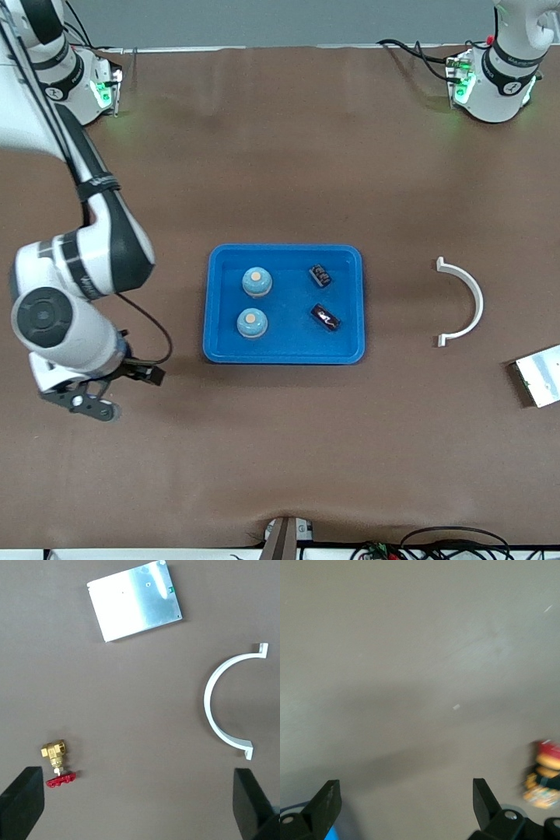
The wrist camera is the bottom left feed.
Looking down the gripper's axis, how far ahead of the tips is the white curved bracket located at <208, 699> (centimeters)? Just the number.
37.4
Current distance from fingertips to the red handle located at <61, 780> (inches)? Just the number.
17.4
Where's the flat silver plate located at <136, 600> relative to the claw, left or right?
left
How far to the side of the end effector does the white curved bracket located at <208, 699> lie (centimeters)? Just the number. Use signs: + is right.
9.2
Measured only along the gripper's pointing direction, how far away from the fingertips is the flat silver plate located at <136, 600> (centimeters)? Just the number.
36.1
